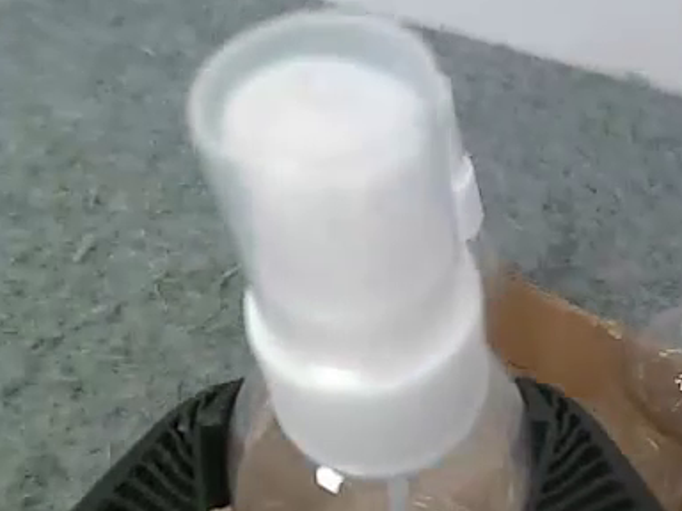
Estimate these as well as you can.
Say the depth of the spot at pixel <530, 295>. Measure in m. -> About 0.328 m.
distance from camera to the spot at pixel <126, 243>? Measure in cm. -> 42.1 cm, roughly.
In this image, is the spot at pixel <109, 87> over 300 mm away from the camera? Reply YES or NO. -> YES
